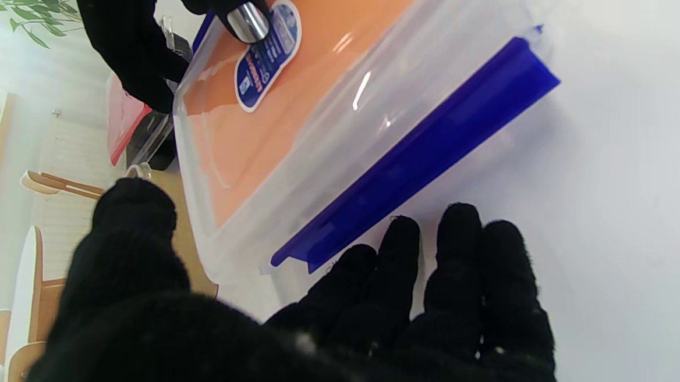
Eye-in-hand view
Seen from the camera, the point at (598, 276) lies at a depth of 12.0 centimetres.
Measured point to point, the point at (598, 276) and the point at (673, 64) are 8.2 centimetres apart.
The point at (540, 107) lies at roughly 13.8 centimetres from the camera.
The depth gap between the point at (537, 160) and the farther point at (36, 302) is 28.7 centimetres.
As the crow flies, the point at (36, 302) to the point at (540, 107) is 59.9 centimetres.
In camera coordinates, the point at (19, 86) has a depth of 54.4 centimetres.
